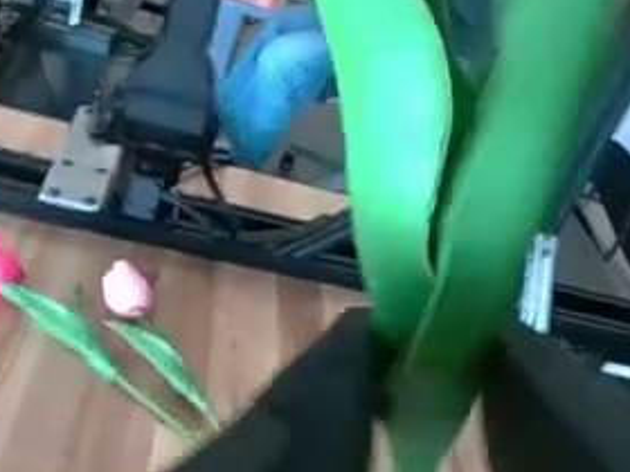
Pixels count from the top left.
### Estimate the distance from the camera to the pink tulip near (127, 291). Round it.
The depth is 56 cm.

